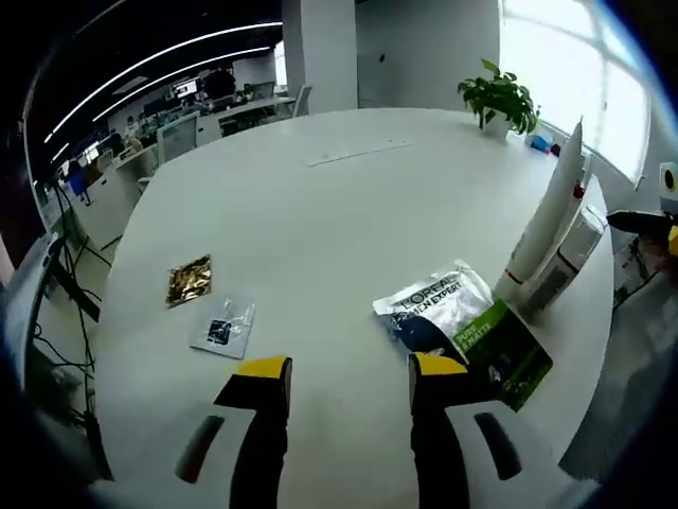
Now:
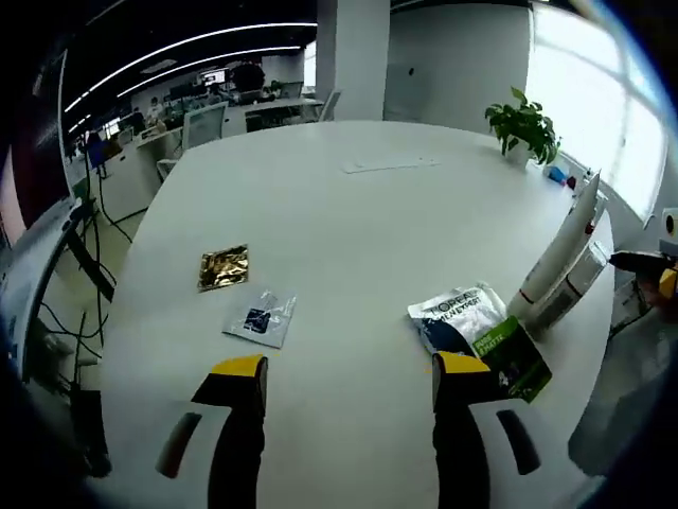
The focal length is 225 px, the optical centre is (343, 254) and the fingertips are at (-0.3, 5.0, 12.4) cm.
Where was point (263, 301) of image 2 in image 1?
[224, 311]
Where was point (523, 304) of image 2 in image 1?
[511, 285]
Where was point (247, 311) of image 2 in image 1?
[209, 323]
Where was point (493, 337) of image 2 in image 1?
[478, 327]
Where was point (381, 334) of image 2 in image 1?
[346, 335]
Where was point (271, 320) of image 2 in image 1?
[232, 331]
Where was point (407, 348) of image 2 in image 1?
[378, 348]
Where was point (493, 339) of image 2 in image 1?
[478, 330]
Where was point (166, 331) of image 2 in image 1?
[142, 349]
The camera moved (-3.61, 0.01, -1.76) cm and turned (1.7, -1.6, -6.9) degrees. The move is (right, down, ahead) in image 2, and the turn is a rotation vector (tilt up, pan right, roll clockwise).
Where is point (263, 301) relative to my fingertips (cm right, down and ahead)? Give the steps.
Match in image 1: (224, 311)
Lens distortion: too large to triangulate
Depth ≈ 21.3 cm
Right of the camera ≈ -8.1 cm
Down from the camera ≈ 4.7 cm
Offset = (right, down, depth) - fingertips = (-8.1, 4.7, 21.3) - (-0.3, 5.0, 12.4) = (-7.8, -0.3, 8.9) cm
Between the fingers? no
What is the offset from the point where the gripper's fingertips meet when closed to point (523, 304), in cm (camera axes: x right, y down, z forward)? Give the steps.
Match in image 1: (511, 285)
Lens distortion: too large to triangulate
Depth ≈ 18.3 cm
Right of the camera ≈ 19.9 cm
Down from the camera ≈ 5.6 cm
Offset = (right, down, depth) - fingertips = (19.9, 5.6, 18.3) - (-0.3, 5.0, 12.4) = (20.2, 0.6, 5.9) cm
Between the fingers? no
